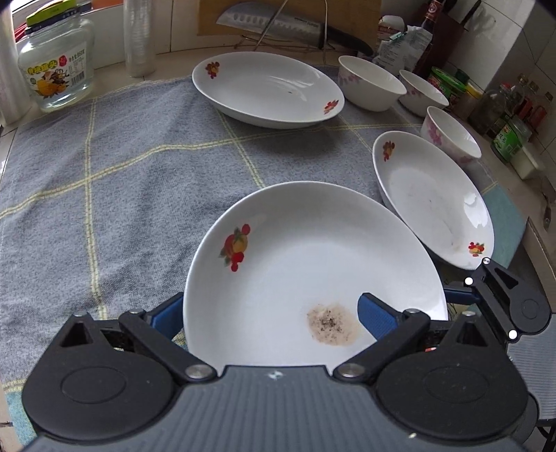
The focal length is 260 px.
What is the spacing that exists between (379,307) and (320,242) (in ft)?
0.289

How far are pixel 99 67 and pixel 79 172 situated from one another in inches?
10.55

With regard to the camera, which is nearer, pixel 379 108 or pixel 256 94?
pixel 256 94

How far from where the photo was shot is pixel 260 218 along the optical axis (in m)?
0.178

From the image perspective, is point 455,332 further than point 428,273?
No

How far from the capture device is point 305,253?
0.621 feet

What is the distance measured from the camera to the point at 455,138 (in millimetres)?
333

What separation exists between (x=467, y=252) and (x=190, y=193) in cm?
28.6

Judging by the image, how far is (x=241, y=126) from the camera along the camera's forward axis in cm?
25.9

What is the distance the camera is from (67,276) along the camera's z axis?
0.142 meters

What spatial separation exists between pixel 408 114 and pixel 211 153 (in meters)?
0.365

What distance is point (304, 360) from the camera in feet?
0.490

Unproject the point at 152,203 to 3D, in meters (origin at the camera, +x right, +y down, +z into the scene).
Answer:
(-0.097, -0.024, 0.189)

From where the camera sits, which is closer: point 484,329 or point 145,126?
point 484,329

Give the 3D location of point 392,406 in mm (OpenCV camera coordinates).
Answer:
(26, 38, 43)

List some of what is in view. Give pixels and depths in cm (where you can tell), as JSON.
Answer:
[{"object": "grey checked cloth", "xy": [121, 167], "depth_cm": 19.8}, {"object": "white fruit-print plate", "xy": [295, 264], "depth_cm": 18.4}, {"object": "glass jar", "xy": [56, 66]}, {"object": "cleaver", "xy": [274, 21], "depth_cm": 29.3}]

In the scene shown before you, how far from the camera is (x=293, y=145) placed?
259mm

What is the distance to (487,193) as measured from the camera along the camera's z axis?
0.335 metres
